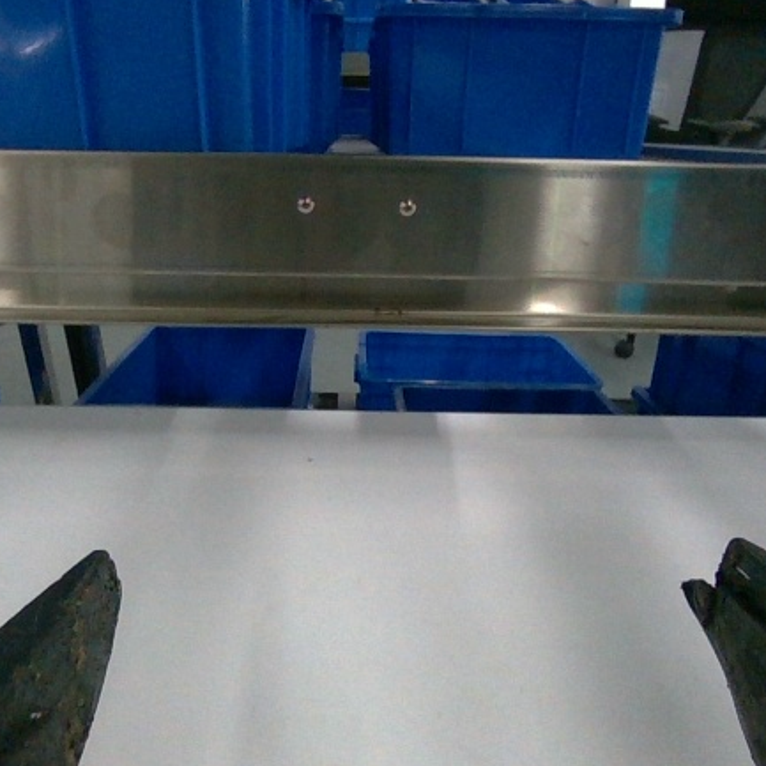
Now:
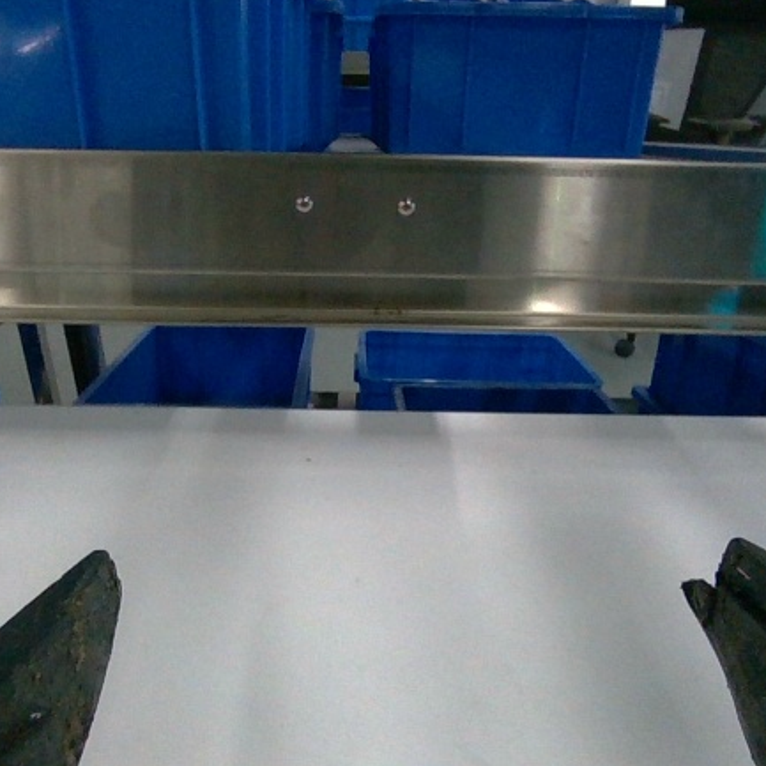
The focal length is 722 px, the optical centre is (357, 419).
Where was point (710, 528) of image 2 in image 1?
[710, 528]
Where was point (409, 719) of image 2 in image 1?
[410, 718]
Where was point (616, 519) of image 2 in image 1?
[616, 519]
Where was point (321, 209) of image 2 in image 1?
[322, 210]
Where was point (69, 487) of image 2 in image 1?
[70, 487]
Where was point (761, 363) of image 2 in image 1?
[761, 364]
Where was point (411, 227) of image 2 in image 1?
[412, 228]
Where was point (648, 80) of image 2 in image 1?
[648, 81]
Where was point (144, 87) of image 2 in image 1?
[145, 89]
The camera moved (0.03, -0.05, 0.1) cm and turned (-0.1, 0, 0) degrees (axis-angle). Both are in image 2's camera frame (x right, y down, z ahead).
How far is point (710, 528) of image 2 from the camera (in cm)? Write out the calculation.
In image 1: (710, 528)
Lens distortion: small
Without the rotation = (710, 528) rotated by (0.1, 0, 0) degrees = (710, 527)
Shift in y = 527 − 528 = -1 px, too small to triangulate
Estimated depth ≈ 42.2 cm
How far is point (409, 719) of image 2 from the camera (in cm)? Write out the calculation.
In image 1: (410, 718)
Lens distortion: small
Without the rotation = (410, 718) rotated by (0.1, 0, 0) degrees = (410, 717)
Shift in y = 717 − 719 = -2 px, too small to triangulate
Estimated depth ≈ 30.5 cm
